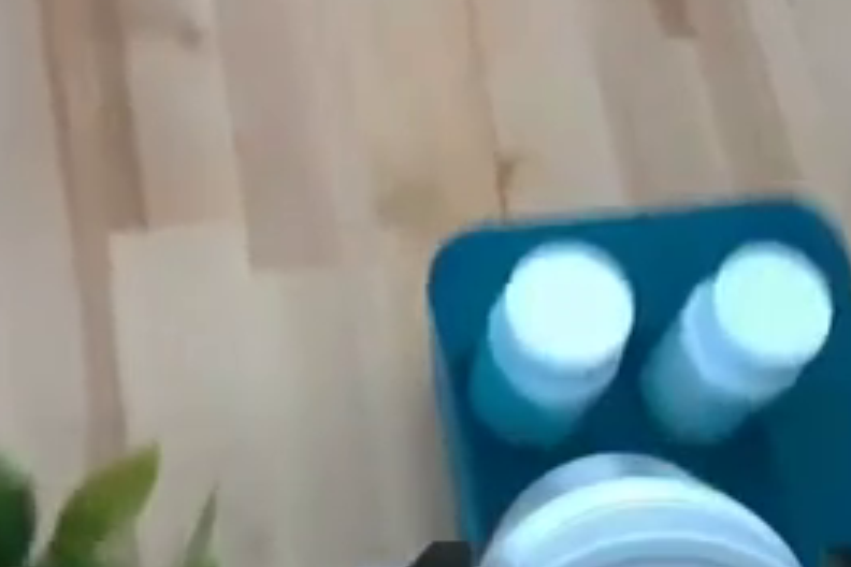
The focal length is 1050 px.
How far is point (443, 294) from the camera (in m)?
0.281
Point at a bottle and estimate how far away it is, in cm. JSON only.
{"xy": [749, 333], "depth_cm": 28.9}
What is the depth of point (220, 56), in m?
0.362
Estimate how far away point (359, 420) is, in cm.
33.4
